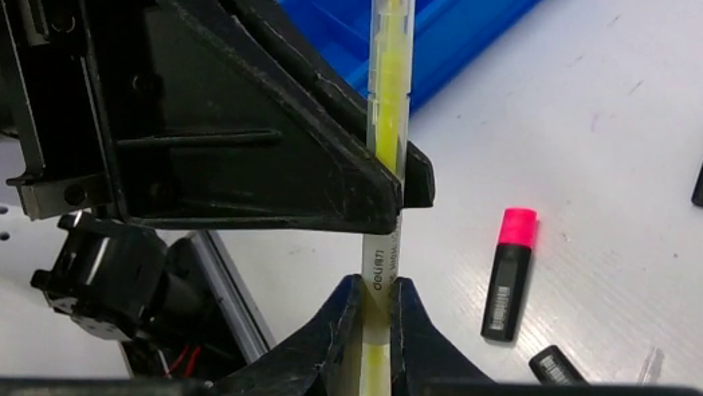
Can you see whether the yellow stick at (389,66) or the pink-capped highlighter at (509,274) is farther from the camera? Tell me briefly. I think the pink-capped highlighter.
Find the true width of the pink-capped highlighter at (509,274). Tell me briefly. 2.8 centimetres, roughly.
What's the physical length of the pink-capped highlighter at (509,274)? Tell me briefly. close to 10.4 centimetres
